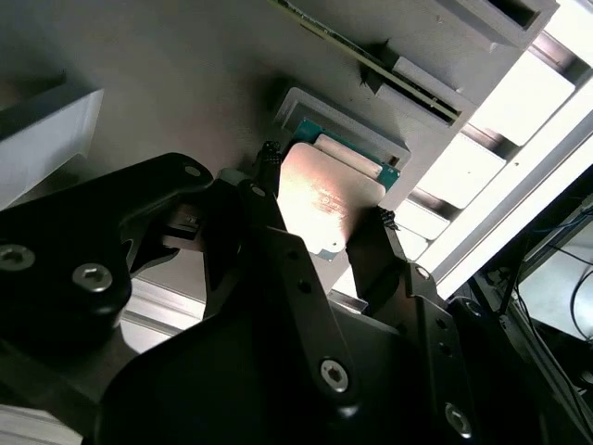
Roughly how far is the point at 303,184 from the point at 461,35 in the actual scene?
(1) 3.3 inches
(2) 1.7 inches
1
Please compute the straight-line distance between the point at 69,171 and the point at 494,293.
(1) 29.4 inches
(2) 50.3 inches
2
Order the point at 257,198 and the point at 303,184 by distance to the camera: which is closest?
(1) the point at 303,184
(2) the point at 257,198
2
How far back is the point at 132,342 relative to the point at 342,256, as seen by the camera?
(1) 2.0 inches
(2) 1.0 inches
1
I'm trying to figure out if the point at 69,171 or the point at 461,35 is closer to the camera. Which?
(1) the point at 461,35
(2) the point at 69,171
1
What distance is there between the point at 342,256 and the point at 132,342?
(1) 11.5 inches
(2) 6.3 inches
2
